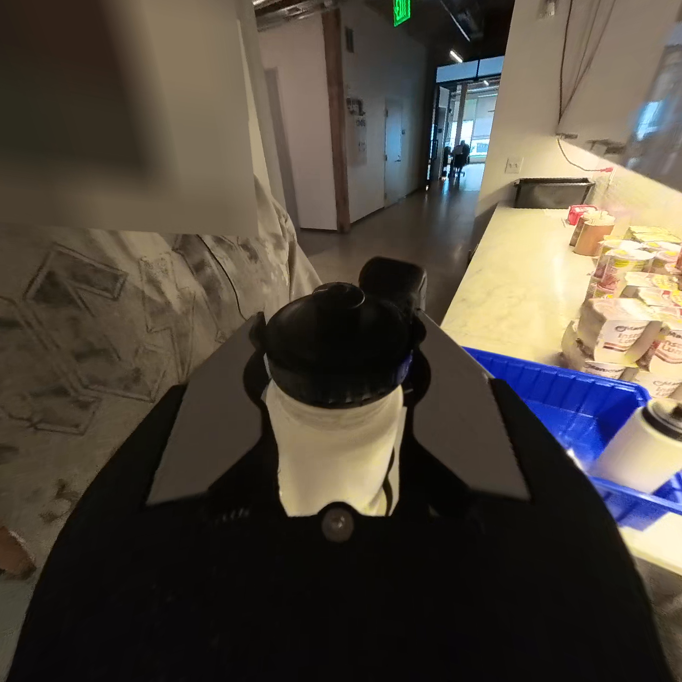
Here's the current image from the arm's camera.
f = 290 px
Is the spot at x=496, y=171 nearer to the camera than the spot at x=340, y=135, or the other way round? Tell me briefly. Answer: The spot at x=496, y=171, by the look of it.
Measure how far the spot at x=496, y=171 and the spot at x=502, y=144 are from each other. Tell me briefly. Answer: Best guess: 0.20 m.
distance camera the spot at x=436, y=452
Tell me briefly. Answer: Looks like 0.07 m.
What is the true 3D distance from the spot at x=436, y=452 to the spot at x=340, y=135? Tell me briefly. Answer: Roughly 5.39 m.
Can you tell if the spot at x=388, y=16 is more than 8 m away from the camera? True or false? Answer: False
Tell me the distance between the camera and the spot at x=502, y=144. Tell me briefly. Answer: 2.46 m, roughly.
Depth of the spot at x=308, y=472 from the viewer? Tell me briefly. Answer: 0.14 m or so.
